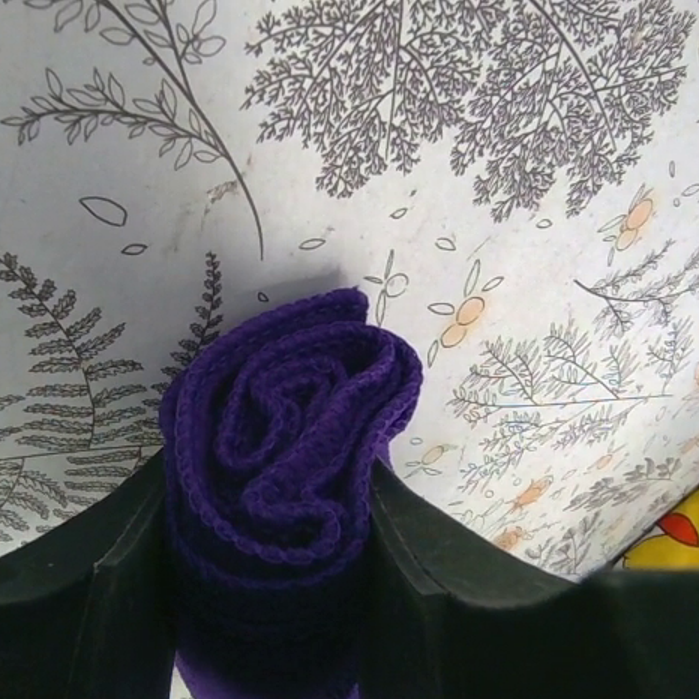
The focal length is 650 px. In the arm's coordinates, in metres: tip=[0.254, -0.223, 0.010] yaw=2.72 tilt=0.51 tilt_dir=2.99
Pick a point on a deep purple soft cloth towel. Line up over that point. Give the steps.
Deep purple soft cloth towel: at (290, 404)
Spot straight below the gripper: (248, 423)
Gap right in the image ≈ -0.002 m
Gap up in the image ≈ 0.028 m
Image right, in the arm's axes = (cos(yaw), sin(yaw)) = (cos(2.72), sin(2.72)) = (-0.912, 0.409)
Image up, in the arm's axes = (-sin(yaw), cos(yaw)) = (-0.409, -0.912)
Move = gap right · image right + gap up · image up = -0.002 · (-0.912, 0.409) + 0.028 · (-0.409, -0.912) = (-0.010, -0.026) m
Goal = tip + move = (0.254, -0.223) + (-0.010, -0.026) = (0.244, -0.249) m
Distance to move = √((-0.010)² + (-0.026)²) = 0.028 m
Lined up already (within 0.02 m)? 0.028 ≥ 0.02, so no
